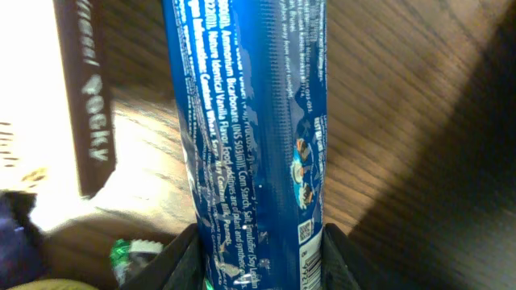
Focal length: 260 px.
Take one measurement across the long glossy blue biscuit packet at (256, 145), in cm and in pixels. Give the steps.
True size: about 4.2 cm
Endpoints: (183, 145), (326, 145)
Size in pixels = 326 - 183 = 143 px
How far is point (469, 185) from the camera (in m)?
0.144
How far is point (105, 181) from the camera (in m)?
0.064
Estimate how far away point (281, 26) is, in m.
0.062
